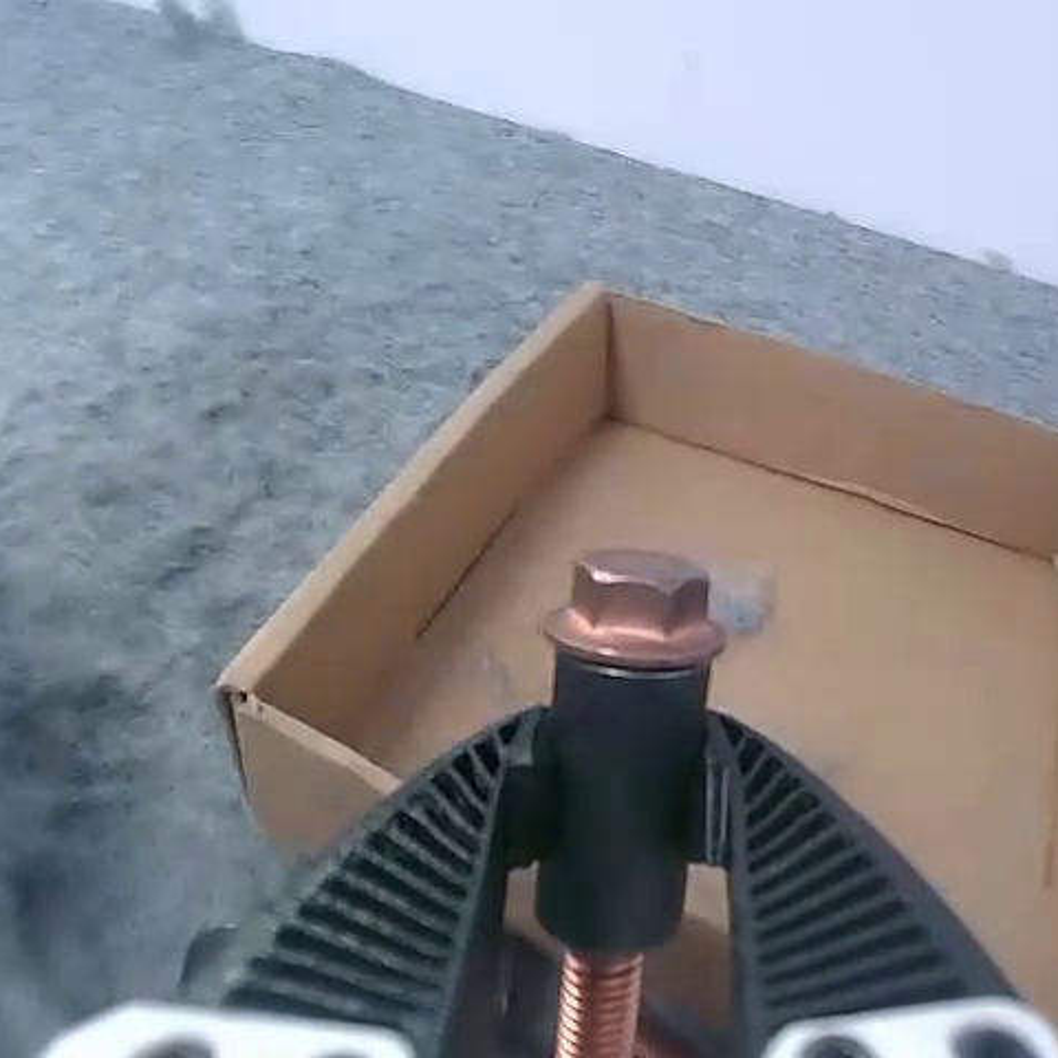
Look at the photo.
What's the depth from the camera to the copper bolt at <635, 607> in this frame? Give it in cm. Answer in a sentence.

Measured from the camera, the copper bolt at <635, 607> is 11.2 cm away.

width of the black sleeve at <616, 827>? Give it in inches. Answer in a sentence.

From the image, the width of the black sleeve at <616, 827> is estimated at 0.7 in.

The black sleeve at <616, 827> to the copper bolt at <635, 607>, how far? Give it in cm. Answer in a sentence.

Measured in 3D, the distance from the black sleeve at <616, 827> to the copper bolt at <635, 607> is 2.5 cm.

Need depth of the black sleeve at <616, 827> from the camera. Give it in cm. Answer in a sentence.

The distance from the camera to the black sleeve at <616, 827> is 11.3 cm.

